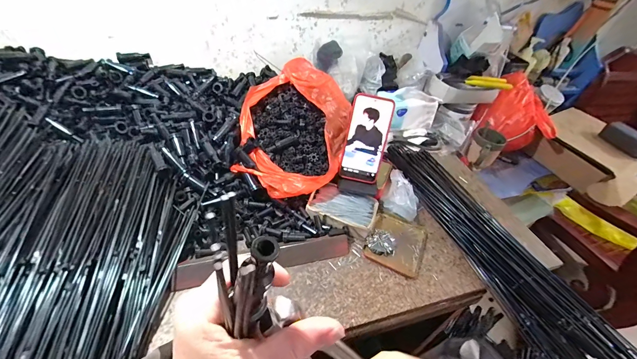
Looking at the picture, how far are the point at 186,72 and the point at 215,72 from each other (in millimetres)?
72

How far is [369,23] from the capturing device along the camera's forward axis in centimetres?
81.7

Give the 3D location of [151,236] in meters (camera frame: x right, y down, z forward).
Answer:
(-0.254, 0.087, 0.445)

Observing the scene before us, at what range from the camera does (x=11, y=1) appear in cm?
56.7

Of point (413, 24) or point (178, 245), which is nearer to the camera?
point (178, 245)

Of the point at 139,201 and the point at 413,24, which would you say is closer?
the point at 139,201

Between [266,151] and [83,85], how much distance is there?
413mm

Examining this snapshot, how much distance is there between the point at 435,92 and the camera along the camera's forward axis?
850 millimetres

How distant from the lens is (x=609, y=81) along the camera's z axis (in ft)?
3.461

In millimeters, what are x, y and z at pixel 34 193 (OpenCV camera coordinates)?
(-400, 20, 412)

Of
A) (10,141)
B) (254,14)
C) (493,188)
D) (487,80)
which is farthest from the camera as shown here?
(493,188)

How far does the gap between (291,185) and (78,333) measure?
341 millimetres

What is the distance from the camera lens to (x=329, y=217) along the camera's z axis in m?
0.551

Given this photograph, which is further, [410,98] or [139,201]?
[410,98]

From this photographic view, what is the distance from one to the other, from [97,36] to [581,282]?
6.047 feet

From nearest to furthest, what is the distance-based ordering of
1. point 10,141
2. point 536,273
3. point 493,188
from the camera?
point 10,141, point 536,273, point 493,188

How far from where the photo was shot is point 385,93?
2.590ft

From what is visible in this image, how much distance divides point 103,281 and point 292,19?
2.246 feet

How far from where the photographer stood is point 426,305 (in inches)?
18.87

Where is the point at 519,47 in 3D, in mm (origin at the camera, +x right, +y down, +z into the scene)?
(671, -440, 975)

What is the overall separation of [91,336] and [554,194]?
1323 millimetres

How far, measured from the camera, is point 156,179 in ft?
1.656

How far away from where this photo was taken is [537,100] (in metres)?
0.839
